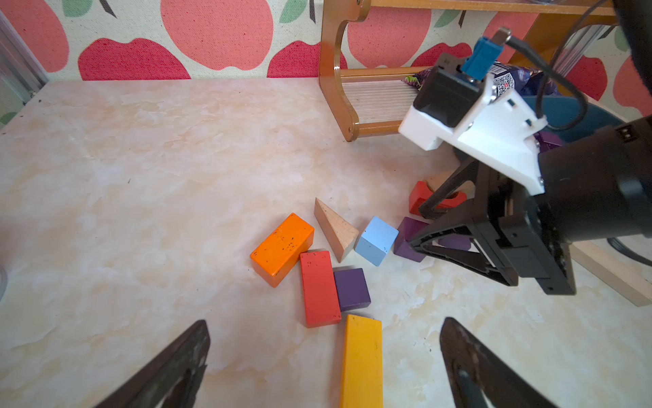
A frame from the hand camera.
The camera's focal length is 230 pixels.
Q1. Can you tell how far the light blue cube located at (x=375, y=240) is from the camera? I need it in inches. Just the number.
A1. 8.8

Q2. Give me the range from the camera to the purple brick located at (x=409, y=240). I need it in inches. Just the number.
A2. 8.8

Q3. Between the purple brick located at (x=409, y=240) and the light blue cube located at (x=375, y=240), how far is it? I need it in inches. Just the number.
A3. 1.3

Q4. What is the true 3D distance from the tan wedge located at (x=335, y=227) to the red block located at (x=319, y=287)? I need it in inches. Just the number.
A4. 2.2

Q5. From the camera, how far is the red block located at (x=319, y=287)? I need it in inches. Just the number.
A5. 8.0

